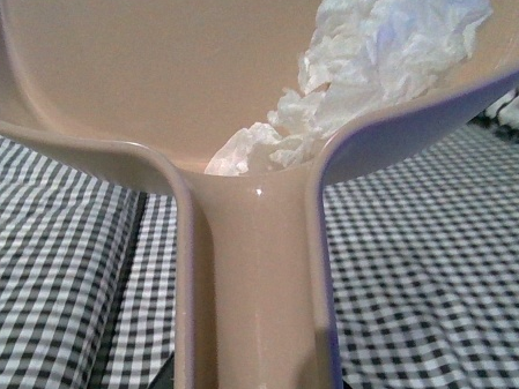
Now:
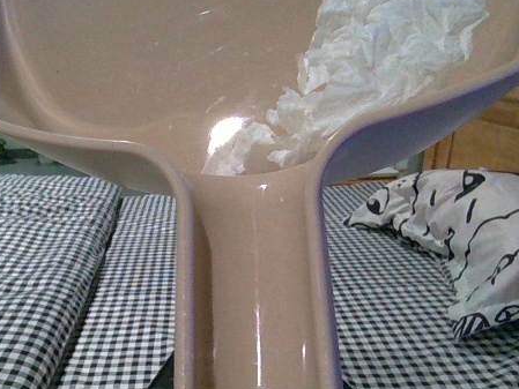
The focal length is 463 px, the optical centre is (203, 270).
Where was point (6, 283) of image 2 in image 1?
[47, 197]
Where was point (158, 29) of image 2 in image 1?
out of view
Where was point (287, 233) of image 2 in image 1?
moved
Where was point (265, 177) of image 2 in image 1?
moved
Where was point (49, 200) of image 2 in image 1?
hidden
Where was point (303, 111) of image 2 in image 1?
moved
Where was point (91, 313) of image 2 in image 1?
[144, 228]
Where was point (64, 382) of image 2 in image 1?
[125, 309]
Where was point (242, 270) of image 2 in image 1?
moved
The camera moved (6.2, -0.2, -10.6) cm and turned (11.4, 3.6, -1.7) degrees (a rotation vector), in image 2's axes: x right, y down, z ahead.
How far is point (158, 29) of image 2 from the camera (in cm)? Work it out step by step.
Same point in image 1: out of view, so can't triangulate
Estimated depth ≈ 17.8 cm
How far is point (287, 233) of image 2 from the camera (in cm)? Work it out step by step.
Same point in image 1: it moved, so can't triangulate
Estimated depth ≈ 9.3 cm
